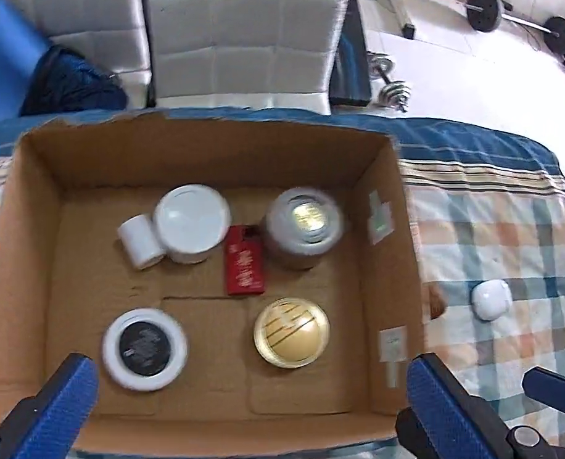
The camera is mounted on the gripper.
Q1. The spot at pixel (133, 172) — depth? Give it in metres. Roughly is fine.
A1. Somewhere near 0.35m.

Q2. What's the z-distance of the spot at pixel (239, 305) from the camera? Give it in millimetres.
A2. About 354mm.

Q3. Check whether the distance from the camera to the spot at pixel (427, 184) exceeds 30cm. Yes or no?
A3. Yes

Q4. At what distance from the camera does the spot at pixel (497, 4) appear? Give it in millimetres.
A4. Roughly 1594mm.

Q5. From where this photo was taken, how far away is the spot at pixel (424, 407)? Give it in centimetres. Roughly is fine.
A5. Its depth is about 10cm.

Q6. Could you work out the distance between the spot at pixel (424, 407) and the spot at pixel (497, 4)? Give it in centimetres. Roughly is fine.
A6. Roughly 232cm.

